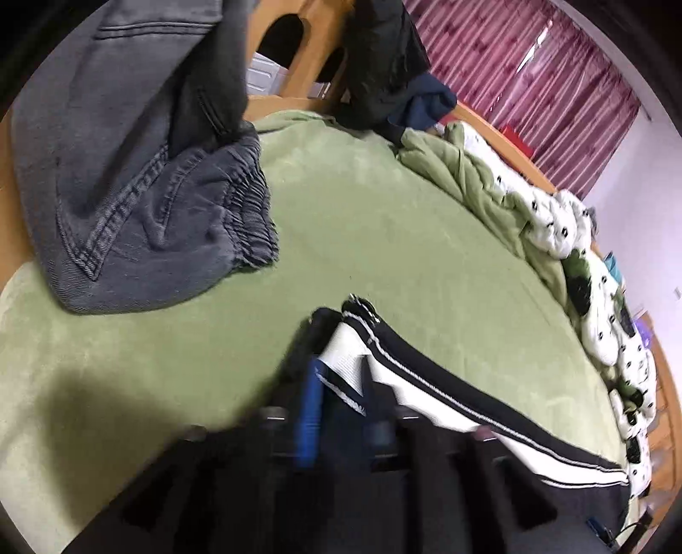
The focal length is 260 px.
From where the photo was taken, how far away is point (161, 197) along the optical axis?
0.574 ft

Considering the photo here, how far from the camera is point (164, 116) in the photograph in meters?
0.15

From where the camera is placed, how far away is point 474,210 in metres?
0.60

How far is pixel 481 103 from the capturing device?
4.780 feet

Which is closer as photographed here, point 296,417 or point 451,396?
point 296,417

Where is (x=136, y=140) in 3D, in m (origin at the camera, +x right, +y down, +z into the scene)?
(-0.152, -0.118, 0.130)

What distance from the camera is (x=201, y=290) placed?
0.514 ft

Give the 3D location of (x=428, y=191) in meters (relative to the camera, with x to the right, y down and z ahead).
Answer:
(0.212, -0.235, 0.538)

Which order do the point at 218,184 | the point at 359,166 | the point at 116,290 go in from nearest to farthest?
the point at 116,290
the point at 218,184
the point at 359,166

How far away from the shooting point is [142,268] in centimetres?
14.3

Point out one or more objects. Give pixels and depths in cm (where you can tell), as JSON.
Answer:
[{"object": "pants", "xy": [353, 341], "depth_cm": 15.2}, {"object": "black jacket", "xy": [383, 64]}]

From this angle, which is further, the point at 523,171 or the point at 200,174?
the point at 523,171

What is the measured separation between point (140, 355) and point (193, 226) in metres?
0.11

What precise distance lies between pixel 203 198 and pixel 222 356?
143 mm

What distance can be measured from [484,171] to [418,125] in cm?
26.5

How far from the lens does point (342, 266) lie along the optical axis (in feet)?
0.80

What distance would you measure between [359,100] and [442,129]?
39.0 cm

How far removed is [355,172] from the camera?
0.41 metres
